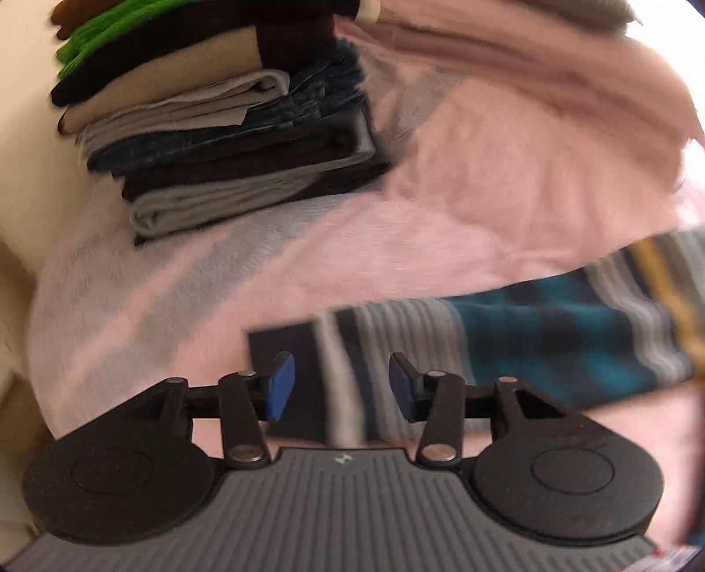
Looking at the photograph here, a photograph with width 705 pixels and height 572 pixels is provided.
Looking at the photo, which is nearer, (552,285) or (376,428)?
(376,428)

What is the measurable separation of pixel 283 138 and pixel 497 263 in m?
0.233

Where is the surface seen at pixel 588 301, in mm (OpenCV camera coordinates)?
(245, 21, 260)

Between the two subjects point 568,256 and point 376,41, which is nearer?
point 568,256

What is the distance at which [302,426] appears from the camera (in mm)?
224

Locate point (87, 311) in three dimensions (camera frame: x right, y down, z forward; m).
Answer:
(-0.315, 0.039, 0.323)

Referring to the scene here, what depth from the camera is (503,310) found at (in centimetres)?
25.1

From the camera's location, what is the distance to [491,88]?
0.455 meters

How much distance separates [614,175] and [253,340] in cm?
51.5

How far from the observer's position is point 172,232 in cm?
35.5

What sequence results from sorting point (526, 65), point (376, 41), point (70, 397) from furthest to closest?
point (376, 41)
point (526, 65)
point (70, 397)

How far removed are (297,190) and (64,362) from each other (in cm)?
35.1

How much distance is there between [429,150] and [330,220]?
17.2cm

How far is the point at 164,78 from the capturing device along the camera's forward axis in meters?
0.219

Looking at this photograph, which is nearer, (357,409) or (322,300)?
(357,409)

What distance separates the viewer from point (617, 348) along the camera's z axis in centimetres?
21.3

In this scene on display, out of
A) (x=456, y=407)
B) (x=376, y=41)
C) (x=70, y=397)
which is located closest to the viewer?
(x=456, y=407)

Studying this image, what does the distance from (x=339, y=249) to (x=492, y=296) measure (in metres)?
0.148

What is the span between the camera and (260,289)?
0.296m

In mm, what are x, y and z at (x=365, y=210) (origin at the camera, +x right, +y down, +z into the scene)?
(26, -73, 341)

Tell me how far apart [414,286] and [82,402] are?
363 mm

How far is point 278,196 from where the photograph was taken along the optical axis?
335 mm

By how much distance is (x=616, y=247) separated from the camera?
0.921 feet
